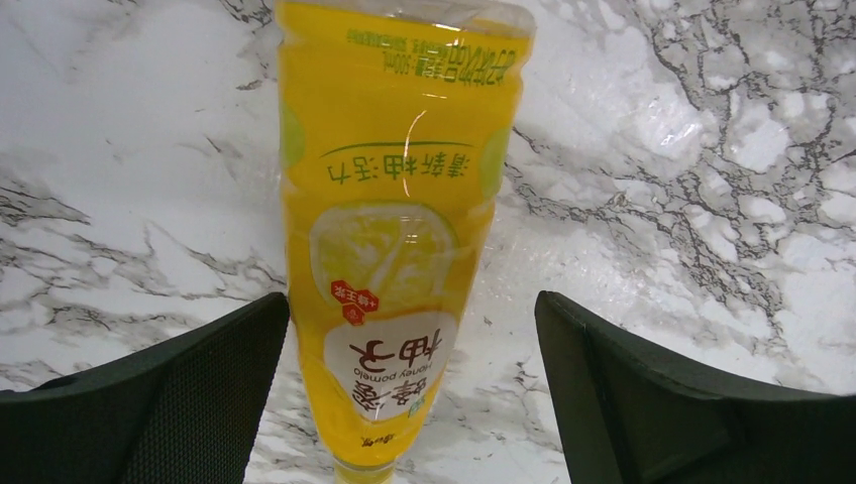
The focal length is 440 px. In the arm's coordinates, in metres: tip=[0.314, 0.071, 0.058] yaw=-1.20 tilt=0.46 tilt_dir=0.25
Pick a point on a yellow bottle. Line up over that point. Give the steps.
Yellow bottle: pixel (400, 73)
Where the gripper would land: (410, 301)
Offset right in the picture ~ -0.002 m
Offset up in the picture ~ 0.073 m
Picture right, in the arm's axes = (cos(yaw), sin(yaw)) = (cos(-1.20), sin(-1.20)) = (0.362, -0.932)
Picture up, in the arm's axes = (-sin(yaw), cos(yaw)) = (0.932, 0.362)
Move = offset right * picture right + offset up * picture up = -0.002 * (0.362, -0.932) + 0.073 * (0.932, 0.362) = (0.067, 0.028) m
New position = tip + move = (0.314, 0.071) + (0.067, 0.028) = (0.381, 0.099) m
Distance to move = sqrt(0.067**2 + 0.028**2) = 0.073 m
Lined up before moving (within 0.02 m)? 0.073 >= 0.02, so no
